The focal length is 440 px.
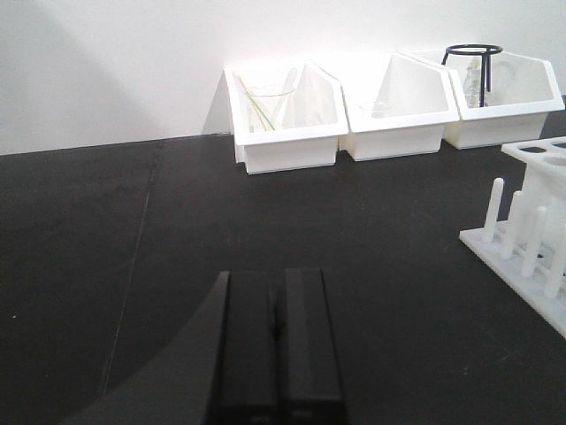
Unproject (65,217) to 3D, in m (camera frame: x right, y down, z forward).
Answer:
(-0.257, 0.029, 0.539)

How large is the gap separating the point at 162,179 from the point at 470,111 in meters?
0.44

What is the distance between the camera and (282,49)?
0.76 metres

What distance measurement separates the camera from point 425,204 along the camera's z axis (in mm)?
512

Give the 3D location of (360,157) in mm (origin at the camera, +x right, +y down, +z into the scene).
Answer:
(126, -53, 634)

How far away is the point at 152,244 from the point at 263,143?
0.20m

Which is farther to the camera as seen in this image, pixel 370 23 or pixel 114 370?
pixel 370 23

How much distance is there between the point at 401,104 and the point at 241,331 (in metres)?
0.71

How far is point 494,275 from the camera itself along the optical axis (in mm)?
389

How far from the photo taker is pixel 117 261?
0.45 meters

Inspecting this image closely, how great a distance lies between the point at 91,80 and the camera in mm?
732

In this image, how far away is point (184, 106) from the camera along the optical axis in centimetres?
77.4

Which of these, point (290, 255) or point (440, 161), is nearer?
point (290, 255)

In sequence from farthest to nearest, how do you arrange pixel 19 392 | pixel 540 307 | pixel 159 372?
pixel 540 307, pixel 19 392, pixel 159 372

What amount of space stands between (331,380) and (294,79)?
73.1 centimetres

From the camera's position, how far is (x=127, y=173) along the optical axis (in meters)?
0.65

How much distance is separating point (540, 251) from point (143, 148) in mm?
602

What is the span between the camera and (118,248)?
468 mm

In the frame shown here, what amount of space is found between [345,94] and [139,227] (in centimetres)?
32.5

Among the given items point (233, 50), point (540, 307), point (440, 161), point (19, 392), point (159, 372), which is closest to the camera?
point (159, 372)

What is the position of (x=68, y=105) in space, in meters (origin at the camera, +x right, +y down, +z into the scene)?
(-0.348, -0.149, 0.743)

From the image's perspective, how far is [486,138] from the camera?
0.65m

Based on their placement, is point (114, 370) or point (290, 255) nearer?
point (114, 370)
